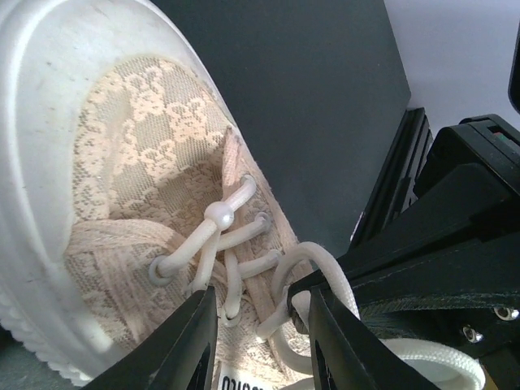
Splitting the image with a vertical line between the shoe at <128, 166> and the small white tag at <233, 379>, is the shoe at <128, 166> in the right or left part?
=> left
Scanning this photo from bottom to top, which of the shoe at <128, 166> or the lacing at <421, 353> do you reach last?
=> the shoe
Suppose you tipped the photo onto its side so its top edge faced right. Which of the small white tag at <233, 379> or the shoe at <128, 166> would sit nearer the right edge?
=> the shoe
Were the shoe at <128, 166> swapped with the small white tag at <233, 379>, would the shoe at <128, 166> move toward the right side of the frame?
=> yes
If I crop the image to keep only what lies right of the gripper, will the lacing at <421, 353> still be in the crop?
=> yes
